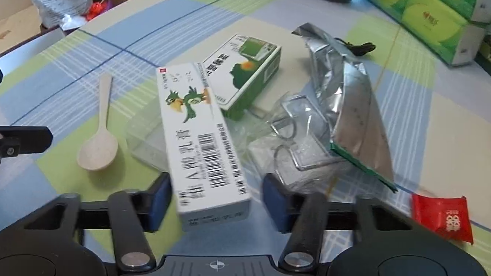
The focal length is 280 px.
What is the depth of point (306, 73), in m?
0.305
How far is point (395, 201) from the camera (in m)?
0.187
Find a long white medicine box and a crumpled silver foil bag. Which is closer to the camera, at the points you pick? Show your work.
Long white medicine box: at (202, 137), depth ≈ 16.4 cm
Crumpled silver foil bag: at (347, 97), depth ≈ 19.0 cm
Depths: 16.4 < 19.0
Closer: long white medicine box
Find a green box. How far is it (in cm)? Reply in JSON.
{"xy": [247, 74], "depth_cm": 25.4}
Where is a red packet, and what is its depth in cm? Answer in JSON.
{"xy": [441, 215], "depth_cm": 15.4}
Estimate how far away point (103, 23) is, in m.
0.404
